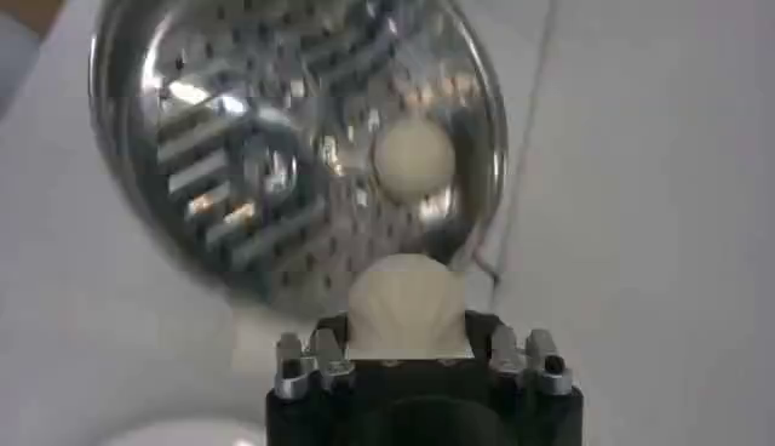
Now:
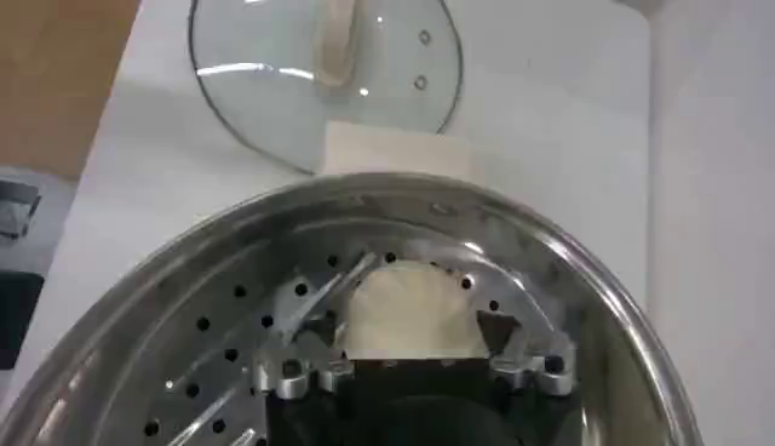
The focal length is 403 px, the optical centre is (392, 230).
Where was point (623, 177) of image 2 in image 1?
[515, 82]
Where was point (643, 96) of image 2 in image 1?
[540, 31]
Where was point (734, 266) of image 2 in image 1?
[571, 137]
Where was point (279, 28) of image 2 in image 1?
out of view
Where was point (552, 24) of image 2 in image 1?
out of view
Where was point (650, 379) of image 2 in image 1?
[487, 95]
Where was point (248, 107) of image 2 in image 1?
out of view
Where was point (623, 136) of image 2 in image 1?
[520, 54]
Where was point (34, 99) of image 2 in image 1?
out of view
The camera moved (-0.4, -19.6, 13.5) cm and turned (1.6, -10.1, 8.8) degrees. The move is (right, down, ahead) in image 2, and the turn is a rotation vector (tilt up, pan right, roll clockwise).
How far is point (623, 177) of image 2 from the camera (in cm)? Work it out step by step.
In image 1: (515, 82)
Lens distortion: small
With the camera's turn undone = (515, 82) rotated by (-1.6, 10.1, -8.8) degrees = (570, 61)
Shift in y = 61 - 177 = -116 px
Pixels from centre = 61 - 230 = -169 px
Depth = (focal length × move down - pixels from centre × move ahead) / shift = (403 × (-19.6) - (-169) × 13.5) / (-116) = (-7898.8 - (-2281.5)) / (-116) = -5617.3 / (-116) = 48.4 cm
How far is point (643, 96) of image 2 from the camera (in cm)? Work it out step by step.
In image 1: (540, 31)
Lens distortion: small
With the camera's turn undone = (540, 31) rotated by (-1.6, 10.1, -8.8) degrees = (589, 3)
Shift in y = 3 - 96 = -93 px
Pixels from centre = 3 - 230 = -227 px
Depth = (focal length × move down - pixels from centre × move ahead) / shift = (403 × (-19.6) - (-227) × 13.5) / (-93) = (-7898.8 - (-3064.5)) / (-93) = -4834.3 / (-93) = 52.0 cm
